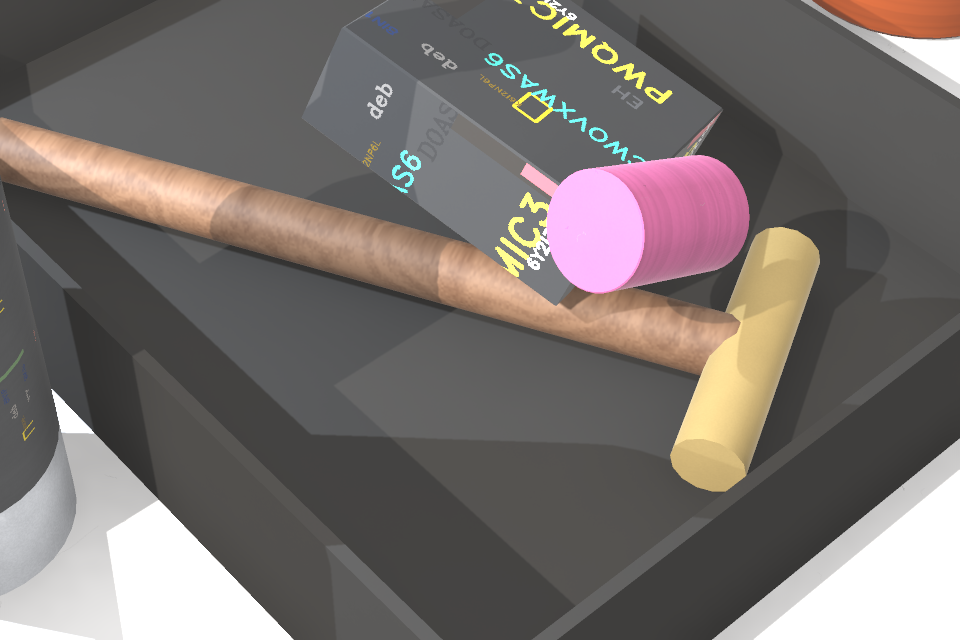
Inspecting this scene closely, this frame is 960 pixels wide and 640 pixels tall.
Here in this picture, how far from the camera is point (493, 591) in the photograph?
2.035 feet

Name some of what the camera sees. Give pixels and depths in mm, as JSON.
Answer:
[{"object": "hammer", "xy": [470, 281], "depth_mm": 688}]

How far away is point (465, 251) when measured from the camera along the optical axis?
2.273 feet

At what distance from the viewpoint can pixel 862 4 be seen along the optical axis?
32.22 inches

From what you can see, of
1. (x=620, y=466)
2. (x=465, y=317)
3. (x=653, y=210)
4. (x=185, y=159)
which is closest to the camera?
(x=653, y=210)

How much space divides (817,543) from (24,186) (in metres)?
0.339

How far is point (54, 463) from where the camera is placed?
612 mm

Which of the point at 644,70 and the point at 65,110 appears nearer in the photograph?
the point at 644,70

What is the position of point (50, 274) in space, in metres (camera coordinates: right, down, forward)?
(-0.142, -0.015, 0.617)

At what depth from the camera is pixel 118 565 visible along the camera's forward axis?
0.629m

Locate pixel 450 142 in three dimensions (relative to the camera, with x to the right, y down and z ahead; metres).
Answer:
(-0.010, -0.063, 0.660)

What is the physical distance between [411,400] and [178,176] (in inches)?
5.17

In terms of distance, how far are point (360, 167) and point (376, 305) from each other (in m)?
0.078

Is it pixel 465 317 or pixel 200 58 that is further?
pixel 200 58

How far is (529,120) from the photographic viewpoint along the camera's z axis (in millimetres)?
666

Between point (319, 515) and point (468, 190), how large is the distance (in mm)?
127

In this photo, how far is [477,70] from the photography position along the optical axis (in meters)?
0.675

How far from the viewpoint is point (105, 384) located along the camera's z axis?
629mm
